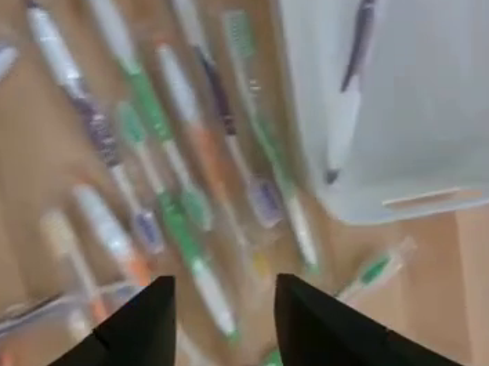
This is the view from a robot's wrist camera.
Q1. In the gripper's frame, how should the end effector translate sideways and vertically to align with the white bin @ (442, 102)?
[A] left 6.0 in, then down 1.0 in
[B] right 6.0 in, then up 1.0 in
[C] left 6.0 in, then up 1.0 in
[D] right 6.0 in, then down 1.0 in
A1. [B]

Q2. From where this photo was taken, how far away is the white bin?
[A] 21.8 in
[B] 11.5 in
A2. [B]

